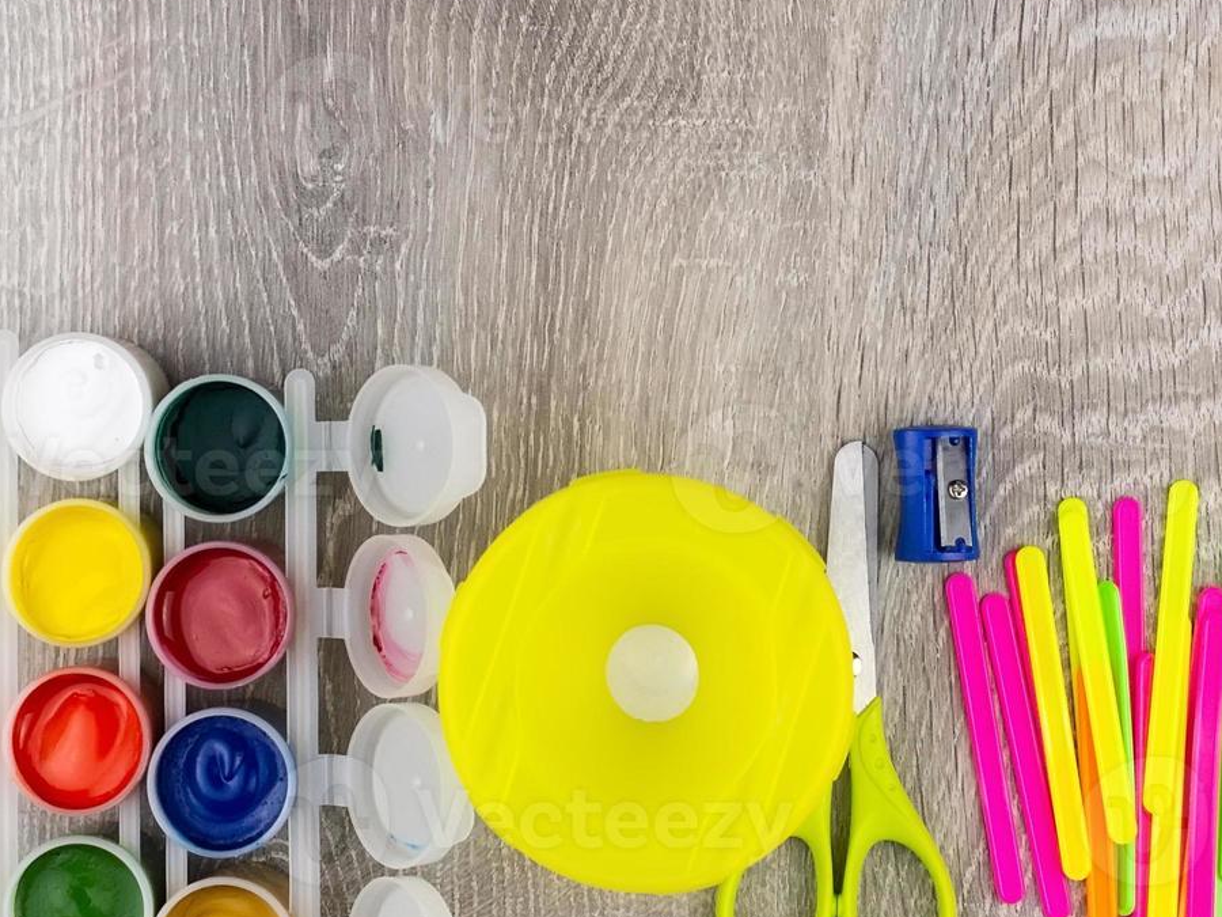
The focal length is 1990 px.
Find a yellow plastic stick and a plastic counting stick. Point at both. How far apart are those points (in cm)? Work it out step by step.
Yellow plastic stick: pixel (1171, 711), depth ≈ 45.3 cm
Plastic counting stick: pixel (1095, 671), depth ≈ 45.5 cm
Gap across the image ≈ 1.9 cm
Depth gap = 45.5 − 45.3 = 0.2 cm
Distance = √(gap across the image² + depth gap²) = √(1.9² + 0.2²) = 1.9 cm
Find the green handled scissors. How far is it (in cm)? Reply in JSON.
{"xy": [864, 796], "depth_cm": 45.1}
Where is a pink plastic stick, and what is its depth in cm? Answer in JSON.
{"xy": [1205, 769], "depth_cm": 45.2}
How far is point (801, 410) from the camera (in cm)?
46.3
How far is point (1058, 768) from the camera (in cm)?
45.3
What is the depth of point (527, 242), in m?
0.466
